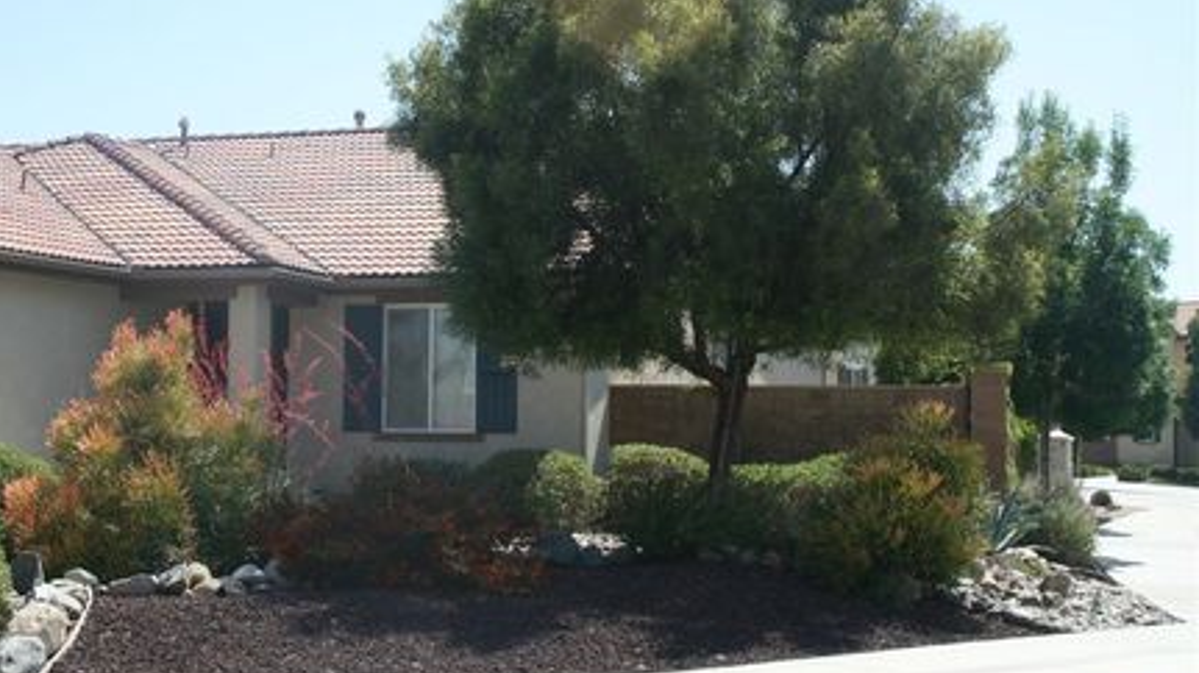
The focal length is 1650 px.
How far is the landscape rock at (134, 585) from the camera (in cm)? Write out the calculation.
Opposite edges: (105, 589), (156, 587)
Physical size ≈ 39.1 cm
Size in pixels = √((156 − 105)² + (589 − 587)²) = 51 px
Distance = focal length × physical size ÷ size in pixels = 1650 × 39.1 ÷ 51 = 1265.0 cm
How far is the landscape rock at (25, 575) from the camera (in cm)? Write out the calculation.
Opposite edges: (27, 550), (27, 596)
Physical size ≈ 34.6 cm
Size in pixels = 596 − 550 = 46 px
Distance = focal length × physical size ÷ size in pixels = 1650 × 34.6 ÷ 46 = 1241.1 cm
